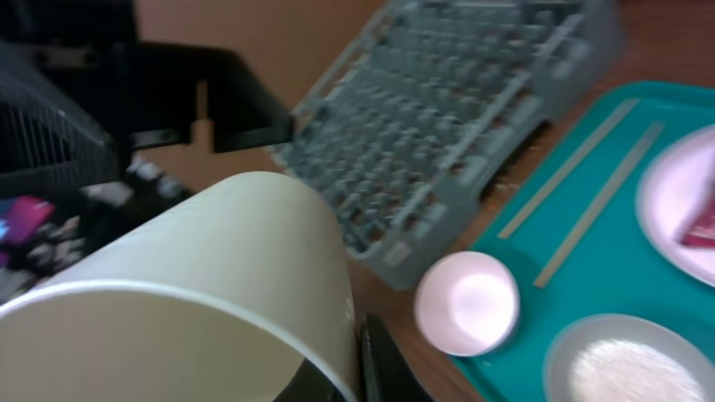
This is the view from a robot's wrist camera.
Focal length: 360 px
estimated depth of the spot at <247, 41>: 810 millimeters
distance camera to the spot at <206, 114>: 240 millimeters
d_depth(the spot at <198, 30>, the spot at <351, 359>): 685 millimeters
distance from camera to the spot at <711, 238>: 330 millimeters
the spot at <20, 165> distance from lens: 140 millimeters
